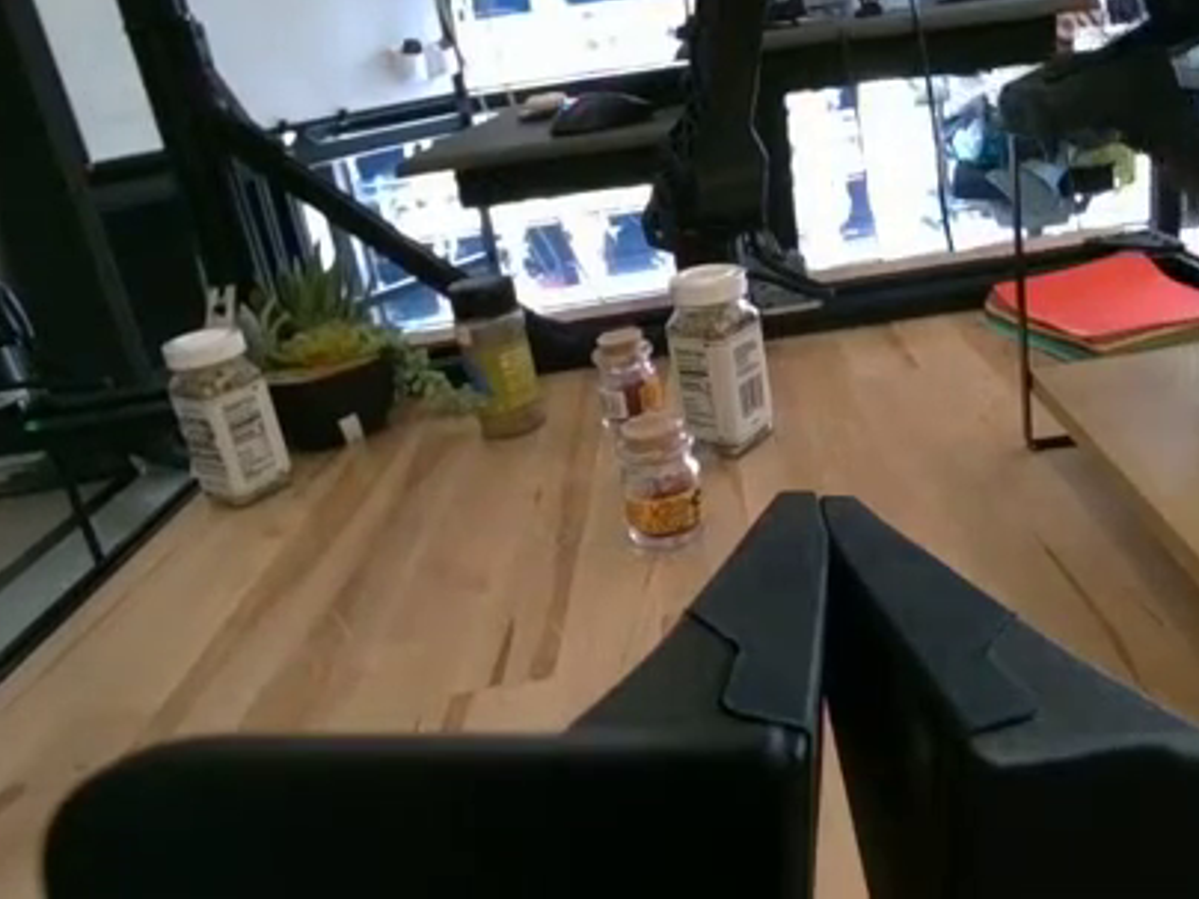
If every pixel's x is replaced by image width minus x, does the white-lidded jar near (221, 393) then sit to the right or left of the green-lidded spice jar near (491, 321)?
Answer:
Right.
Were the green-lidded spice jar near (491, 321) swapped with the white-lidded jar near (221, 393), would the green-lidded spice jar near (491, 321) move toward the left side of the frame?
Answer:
Yes.
